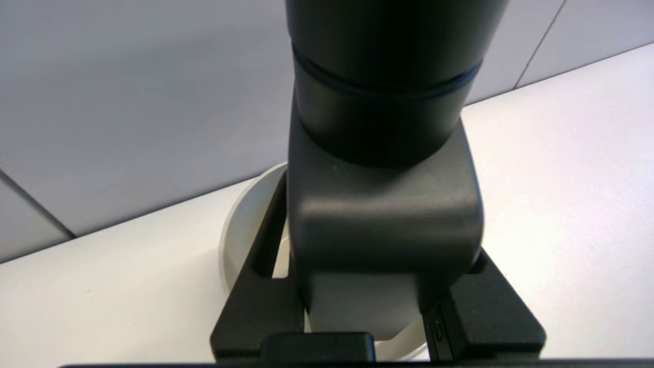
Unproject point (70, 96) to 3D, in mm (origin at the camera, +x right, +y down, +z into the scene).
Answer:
(-118, -39, 152)

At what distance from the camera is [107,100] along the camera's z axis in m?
0.162

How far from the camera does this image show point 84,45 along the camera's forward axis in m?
0.140

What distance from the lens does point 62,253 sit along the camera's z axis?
227mm

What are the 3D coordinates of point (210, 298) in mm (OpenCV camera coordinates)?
(-74, 77, 216)

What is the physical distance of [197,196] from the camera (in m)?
0.251

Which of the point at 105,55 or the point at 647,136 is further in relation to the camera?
the point at 647,136

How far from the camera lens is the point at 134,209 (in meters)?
0.228

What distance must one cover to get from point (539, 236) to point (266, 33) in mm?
251

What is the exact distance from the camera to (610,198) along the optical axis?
0.943ft

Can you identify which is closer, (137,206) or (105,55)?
(105,55)

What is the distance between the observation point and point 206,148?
216 mm

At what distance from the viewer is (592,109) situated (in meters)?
0.358

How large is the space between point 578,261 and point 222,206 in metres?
0.276

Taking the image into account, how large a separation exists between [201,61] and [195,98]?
2.3 centimetres

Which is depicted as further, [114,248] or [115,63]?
[114,248]

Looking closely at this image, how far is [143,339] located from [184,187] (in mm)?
99

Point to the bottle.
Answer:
[383,204]
